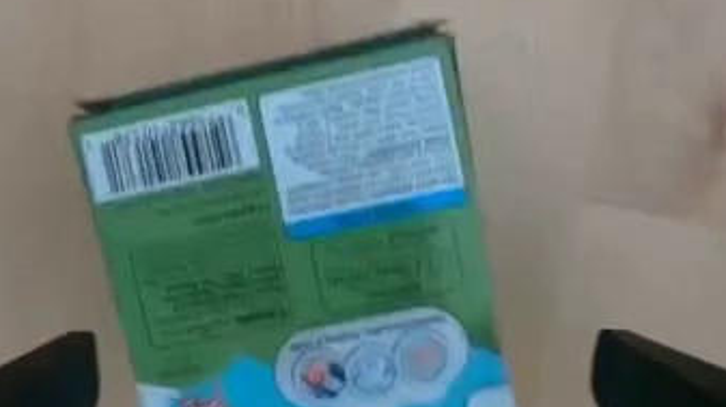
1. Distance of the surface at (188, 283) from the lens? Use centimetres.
about 12.6 cm
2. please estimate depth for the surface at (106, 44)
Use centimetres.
about 15.1 cm
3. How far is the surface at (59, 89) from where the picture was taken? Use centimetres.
about 15.1 cm
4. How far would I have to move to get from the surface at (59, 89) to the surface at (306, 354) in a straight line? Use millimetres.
about 82 mm
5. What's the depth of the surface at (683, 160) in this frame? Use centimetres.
about 15.8 cm
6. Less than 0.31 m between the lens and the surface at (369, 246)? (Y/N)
Y
